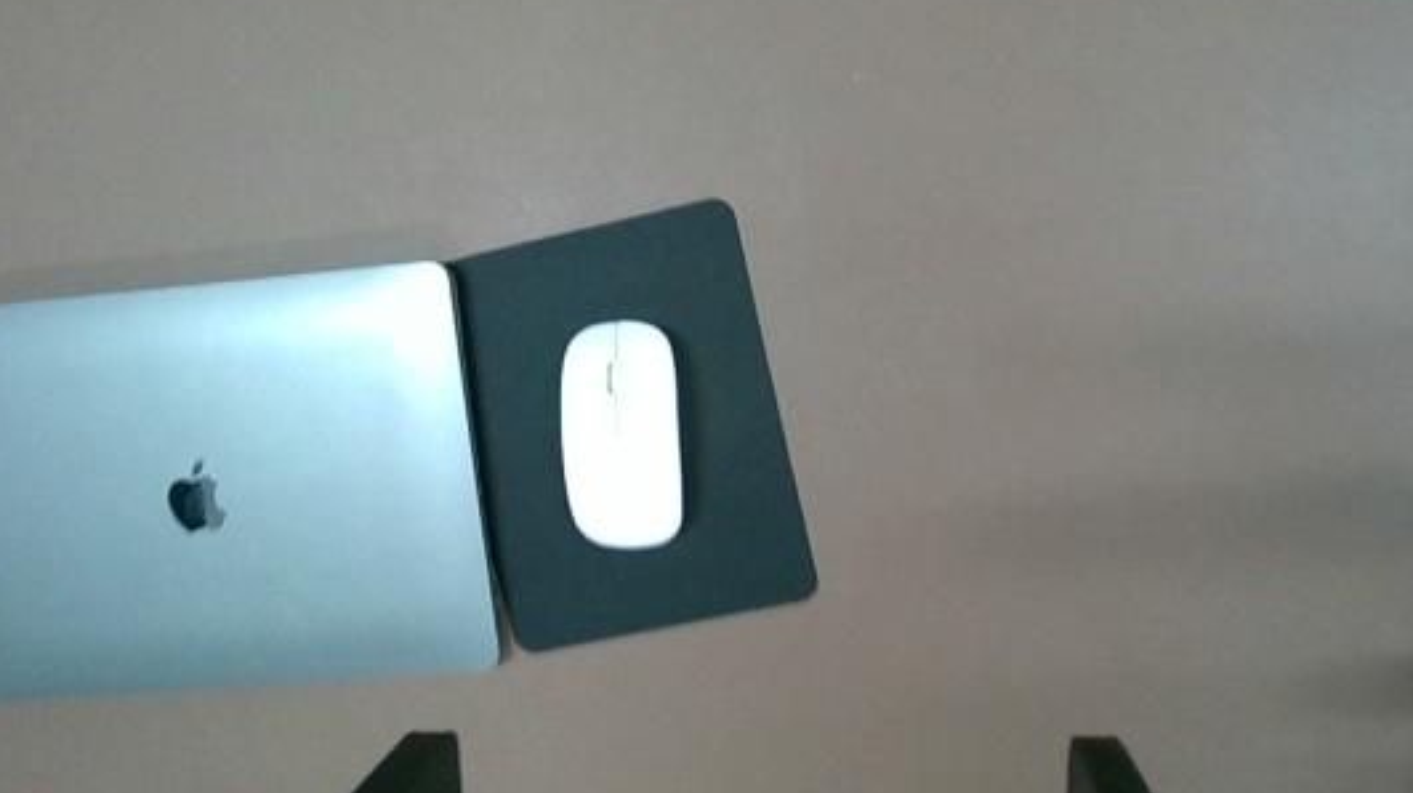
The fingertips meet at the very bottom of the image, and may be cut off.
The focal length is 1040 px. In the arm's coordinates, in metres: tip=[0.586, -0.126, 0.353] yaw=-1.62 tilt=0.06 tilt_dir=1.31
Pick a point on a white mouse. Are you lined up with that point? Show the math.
White mouse: pixel (621, 453)
Going straight down, the gripper lands at: (848, 468)
Gap right in the image ≈ -0.110 m
Gap up in the image ≈ 0.013 m
Image right, in the arm's axes = (cos(yaw), sin(yaw)) = (cos(-1.62), sin(-1.62)) = (-0.049, -0.999)
Image up, in the arm's axes = (-sin(yaw), cos(yaw)) = (0.999, -0.049)
Move = gap right × image right + gap up × image up = -0.110 × (-0.049, -0.999) + 0.013 × (0.999, -0.049) = (0.018, 0.109) m
Goal = tip + move = (0.586, -0.126) + (0.018, 0.109) = (0.604, -0.017) m
Length of the move = √(0.018² + 0.109²) = 0.110 m
Lined up (within 0.02 m)? 0.110 ≥ 0.02, so no
